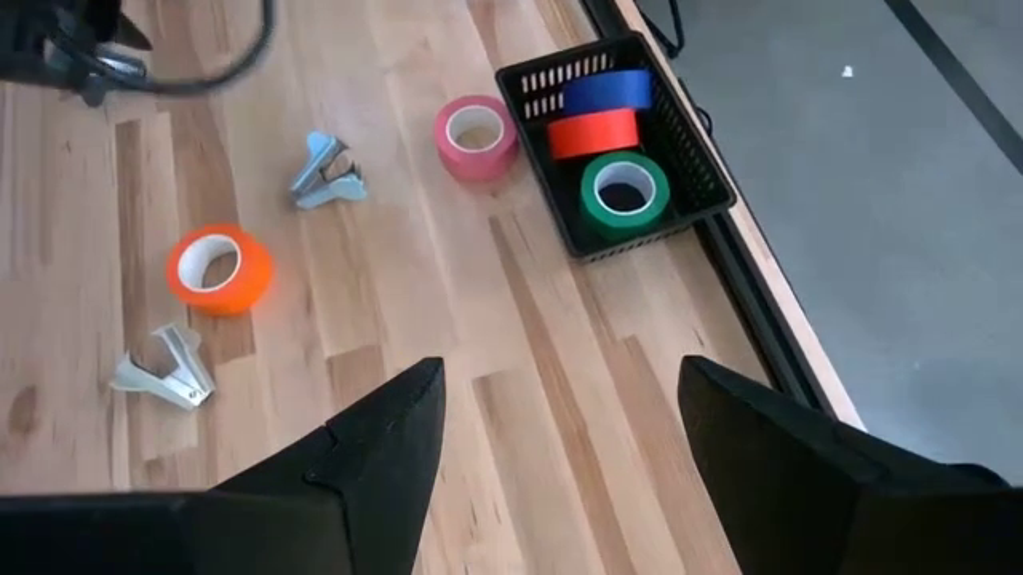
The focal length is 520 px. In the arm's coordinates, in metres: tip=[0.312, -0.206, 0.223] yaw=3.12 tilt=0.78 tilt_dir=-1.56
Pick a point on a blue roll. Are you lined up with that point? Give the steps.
Blue roll: at (609, 90)
Going straight down, the gripper lands at: (547, 470)
Error right in the image ≈ 0.043 m
Error up in the image ≈ 0.231 m
Image right, in the arm's axes = (cos(yaw), sin(yaw)) = (cos(3.12), sin(3.12)) = (-1.000, 0.022)
Image up, in the arm's axes = (-sin(yaw), cos(yaw)) = (-0.022, -1.000)
Move = error right · image right + error up · image up = 0.043 · (-1.000, 0.022) + 0.231 · (-0.022, -1.000) = (-0.048, -0.230) m
New position = tip + move = (0.312, -0.206) + (-0.048, -0.230) = (0.264, -0.436) m
Distance to move = √((-0.048)² + (-0.230)²) = 0.235 m
Lined up (within 0.02 m)? 0.235 ≥ 0.02, so no
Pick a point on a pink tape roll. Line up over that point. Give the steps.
Pink tape roll: at (477, 165)
Going straight down, the gripper lands at: (547, 470)
Error right in the image ≈ -0.049 m
Error up in the image ≈ 0.210 m
Image right, in the arm's axes = (cos(yaw), sin(yaw)) = (cos(3.12), sin(3.12)) = (-1.000, 0.022)
Image up, in the arm's axes = (-sin(yaw), cos(yaw)) = (-0.022, -1.000)
Move = error right · image right + error up · image up = -0.049 · (-1.000, 0.022) + 0.210 · (-0.022, -1.000) = (0.044, -0.211) m
New position = tip + move = (0.312, -0.206) + (0.044, -0.211) = (0.356, -0.417) m
Distance to move = √(0.044² + (-0.211)²) = 0.216 m
Lined up before the move (within 0.02 m)? 0.216 ≥ 0.02, so no
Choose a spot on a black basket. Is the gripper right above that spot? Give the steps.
Black basket: at (531, 80)
Going straight down, the gripper lands at: (547, 470)
Error right in the image ≈ -0.009 m
Error up in the image ≈ 0.265 m
Image right, in the arm's axes = (cos(yaw), sin(yaw)) = (cos(3.12), sin(3.12)) = (-1.000, 0.022)
Image up, in the arm's axes = (-sin(yaw), cos(yaw)) = (-0.022, -1.000)
Move = error right · image right + error up · image up = -0.009 · (-1.000, 0.022) + 0.265 · (-0.022, -1.000) = (0.003, -0.265) m
New position = tip + move = (0.312, -0.206) + (0.003, -0.265) = (0.315, -0.471) m
Distance to move = √(0.003² + (-0.265)²) = 0.265 m
Lined up (within 0.02 m)? 0.265 ≥ 0.02, so no
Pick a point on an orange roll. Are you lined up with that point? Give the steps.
Orange roll: at (218, 240)
Going straight down, the gripper lands at: (547, 470)
Error right in the image ≈ -0.227 m
Error up in the image ≈ 0.148 m
Image right, in the arm's axes = (cos(yaw), sin(yaw)) = (cos(3.12), sin(3.12)) = (-1.000, 0.022)
Image up, in the arm's axes = (-sin(yaw), cos(yaw)) = (-0.022, -1.000)
Move = error right · image right + error up · image up = -0.227 · (-1.000, 0.022) + 0.148 · (-0.022, -1.000) = (0.224, -0.153) m
New position = tip + move = (0.312, -0.206) + (0.224, -0.153) = (0.536, -0.359) m
Distance to move = √(0.224² + (-0.153)²) = 0.271 m
Lined up (within 0.02 m)? 0.271 ≥ 0.02, so no
